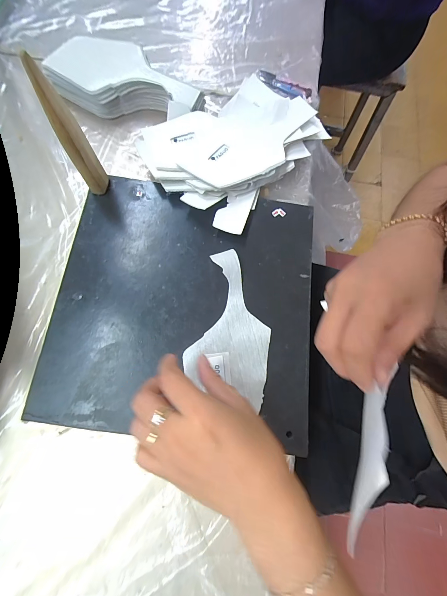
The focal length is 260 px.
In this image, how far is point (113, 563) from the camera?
0.25 m

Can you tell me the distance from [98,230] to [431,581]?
4.885ft

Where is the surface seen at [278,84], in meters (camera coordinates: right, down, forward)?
(0.091, -0.352, 0.429)

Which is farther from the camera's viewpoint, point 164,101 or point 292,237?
point 164,101

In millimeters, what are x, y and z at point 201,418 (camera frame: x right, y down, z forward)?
(-15, 80, 173)

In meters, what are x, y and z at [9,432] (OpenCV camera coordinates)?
(-0.232, 0.145, 0.281)

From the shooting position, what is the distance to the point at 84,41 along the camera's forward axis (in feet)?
1.26

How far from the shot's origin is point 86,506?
0.27m

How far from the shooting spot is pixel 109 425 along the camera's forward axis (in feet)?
0.89

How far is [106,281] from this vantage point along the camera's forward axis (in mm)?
310

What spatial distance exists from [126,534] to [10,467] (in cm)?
14.0

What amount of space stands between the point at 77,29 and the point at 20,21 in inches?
3.35

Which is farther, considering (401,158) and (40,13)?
(401,158)

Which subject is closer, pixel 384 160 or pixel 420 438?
pixel 420 438

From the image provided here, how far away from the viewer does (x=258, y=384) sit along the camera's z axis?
11.28 inches

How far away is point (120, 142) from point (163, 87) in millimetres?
97

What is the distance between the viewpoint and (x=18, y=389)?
0.29 metres

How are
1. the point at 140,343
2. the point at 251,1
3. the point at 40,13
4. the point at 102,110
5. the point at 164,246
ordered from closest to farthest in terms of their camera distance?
the point at 140,343 → the point at 164,246 → the point at 102,110 → the point at 40,13 → the point at 251,1

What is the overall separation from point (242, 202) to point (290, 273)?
4.50 inches

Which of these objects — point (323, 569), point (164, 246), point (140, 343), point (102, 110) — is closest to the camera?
point (323, 569)

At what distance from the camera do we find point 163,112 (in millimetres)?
407

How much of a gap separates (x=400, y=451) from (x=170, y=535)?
0.893 feet

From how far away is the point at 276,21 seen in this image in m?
0.47
